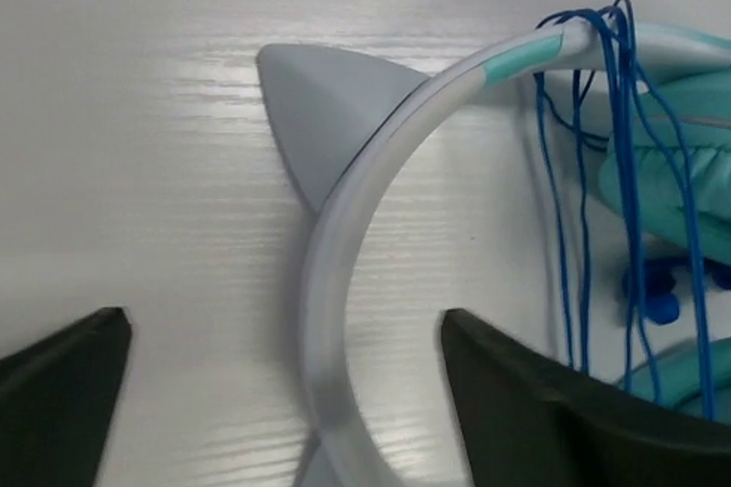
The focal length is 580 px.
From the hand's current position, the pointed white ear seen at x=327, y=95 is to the right.
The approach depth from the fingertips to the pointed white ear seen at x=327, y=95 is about 7.4 cm.
